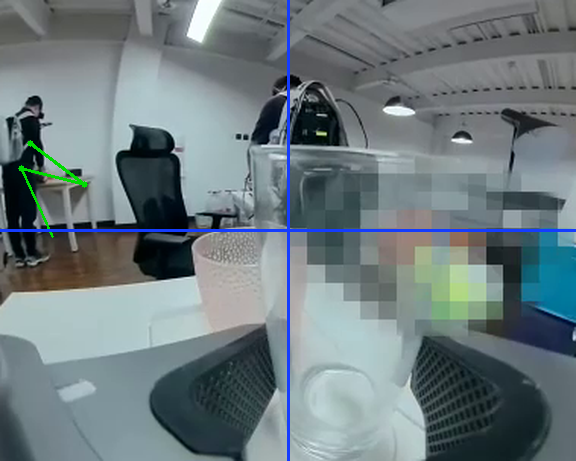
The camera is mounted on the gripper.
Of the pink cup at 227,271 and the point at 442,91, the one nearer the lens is the pink cup at 227,271.
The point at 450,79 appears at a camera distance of 3.15 metres.
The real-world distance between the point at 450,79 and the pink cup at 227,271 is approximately 5.19 metres.
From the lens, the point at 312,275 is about 0.08 metres away.
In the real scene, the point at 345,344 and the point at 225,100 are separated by 4.07 metres, point to point.
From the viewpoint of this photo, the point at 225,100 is 3.42 metres away.
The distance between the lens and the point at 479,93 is 3.16 metres.
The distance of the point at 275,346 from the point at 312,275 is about 0.04 metres.
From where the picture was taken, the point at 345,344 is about 0.09 metres away.
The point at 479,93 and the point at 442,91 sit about 0.82 metres from each other.
